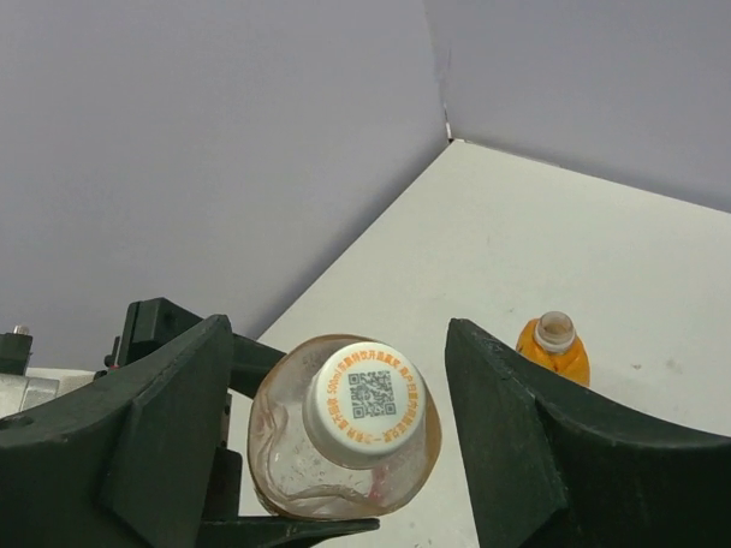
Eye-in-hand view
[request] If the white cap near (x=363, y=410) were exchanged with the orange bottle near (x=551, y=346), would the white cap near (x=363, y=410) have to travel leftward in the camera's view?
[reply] No
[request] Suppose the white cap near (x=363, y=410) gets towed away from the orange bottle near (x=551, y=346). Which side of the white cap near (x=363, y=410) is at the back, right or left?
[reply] Right
